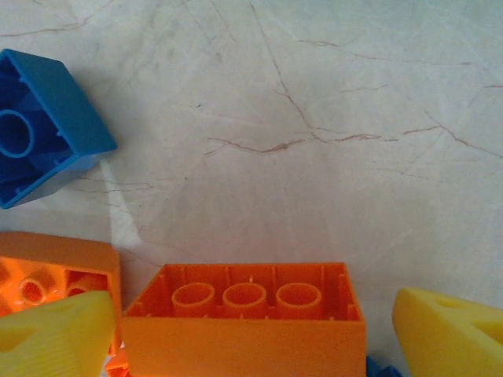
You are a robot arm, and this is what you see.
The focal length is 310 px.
Q: If you're looking at the orange lego at pixel (203, 320) in the image and want to look at the blue lego at pixel (55, 137) next, which way do you shift your gaze, left or right?
A: left
Q: Measuring sideways from the blue lego at pixel (55, 137), which edge of the frame, left or right, could a ruler reach only in the longest distance?
A: right
